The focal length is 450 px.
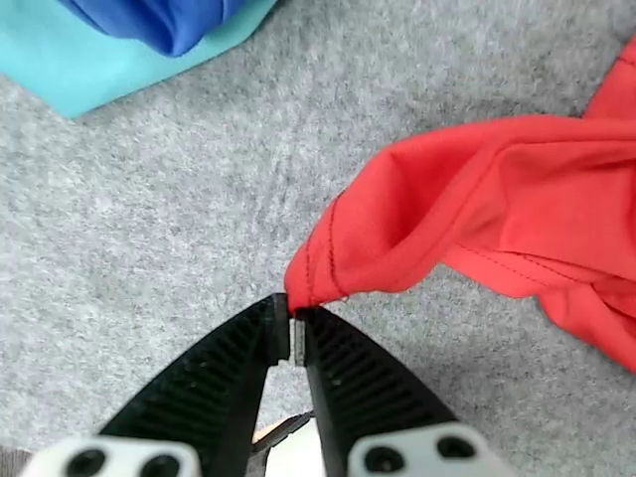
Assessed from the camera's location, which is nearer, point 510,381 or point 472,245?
point 472,245

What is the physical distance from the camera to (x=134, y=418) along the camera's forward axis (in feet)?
0.27

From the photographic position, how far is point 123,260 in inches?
8.10

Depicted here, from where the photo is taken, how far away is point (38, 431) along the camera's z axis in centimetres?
24.3

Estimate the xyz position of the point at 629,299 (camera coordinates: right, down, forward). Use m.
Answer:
(0.134, 0.027, 0.187)

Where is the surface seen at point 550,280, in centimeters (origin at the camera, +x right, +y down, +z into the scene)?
(9.9, 1.9, 18.5)

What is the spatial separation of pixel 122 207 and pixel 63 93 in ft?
0.17

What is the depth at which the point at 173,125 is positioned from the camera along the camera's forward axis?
0.603 ft

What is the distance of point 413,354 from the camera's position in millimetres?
219

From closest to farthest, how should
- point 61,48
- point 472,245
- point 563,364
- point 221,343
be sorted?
point 221,343 → point 61,48 → point 472,245 → point 563,364

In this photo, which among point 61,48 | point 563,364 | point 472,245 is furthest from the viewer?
point 563,364

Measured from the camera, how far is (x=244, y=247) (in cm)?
20.3

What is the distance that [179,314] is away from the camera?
21.5cm

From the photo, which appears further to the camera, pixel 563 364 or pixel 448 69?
pixel 563 364

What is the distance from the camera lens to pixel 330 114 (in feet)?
0.59

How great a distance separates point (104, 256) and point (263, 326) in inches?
4.69

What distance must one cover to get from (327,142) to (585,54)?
0.10 metres

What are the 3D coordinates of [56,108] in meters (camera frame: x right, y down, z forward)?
(-0.093, -0.046, 0.169)

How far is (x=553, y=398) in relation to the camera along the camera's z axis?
22.6 centimetres

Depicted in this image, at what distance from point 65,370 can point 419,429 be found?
20.8 cm

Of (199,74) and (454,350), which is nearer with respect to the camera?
(199,74)

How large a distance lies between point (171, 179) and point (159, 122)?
0.02 metres

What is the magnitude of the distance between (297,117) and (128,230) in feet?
0.29
